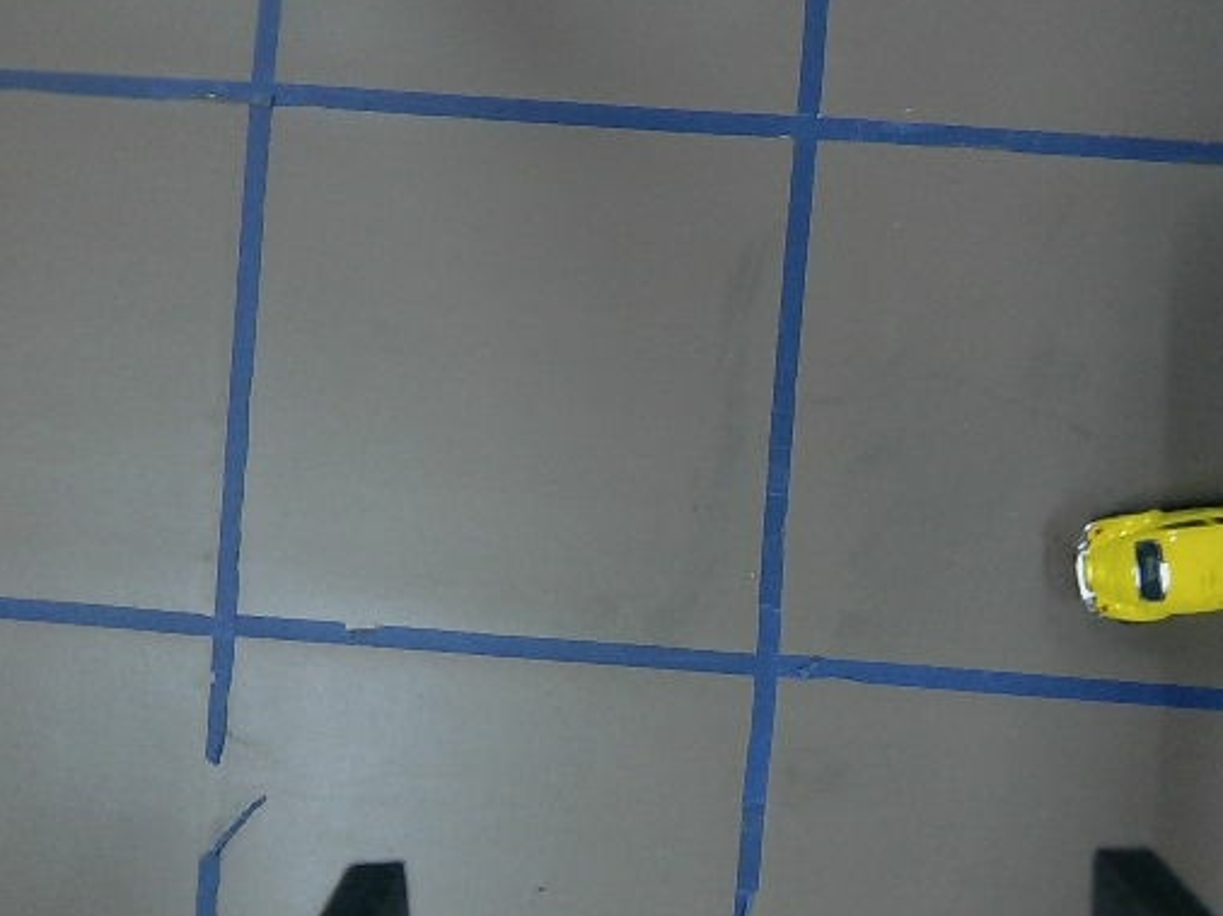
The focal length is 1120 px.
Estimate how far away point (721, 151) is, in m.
0.496
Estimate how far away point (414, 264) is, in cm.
50.2
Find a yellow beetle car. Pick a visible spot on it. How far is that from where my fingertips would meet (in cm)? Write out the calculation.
Where the fingertips would meet: at (745, 886), depth: about 16.0 cm
Yellow beetle car: at (1156, 564), depth: about 46.3 cm
Forward = object depth - fingertip depth = 46.3 - 16.0 = 30.3 cm
Right of the fingertips: about 19.1 cm
Down from the fingertips: about -1.9 cm
Straight-line distance = sqrt(forward^2 + right^2 + down^2) = sqrt(30.3^2 + 19.1^2 + (-1.9)^2) = 35.9 cm
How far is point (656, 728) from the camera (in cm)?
50.6
